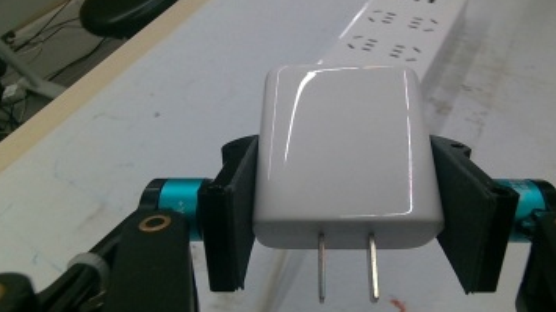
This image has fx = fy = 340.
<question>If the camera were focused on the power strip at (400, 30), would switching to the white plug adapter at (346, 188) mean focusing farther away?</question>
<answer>No</answer>
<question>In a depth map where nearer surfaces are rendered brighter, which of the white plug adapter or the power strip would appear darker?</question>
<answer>The power strip</answer>
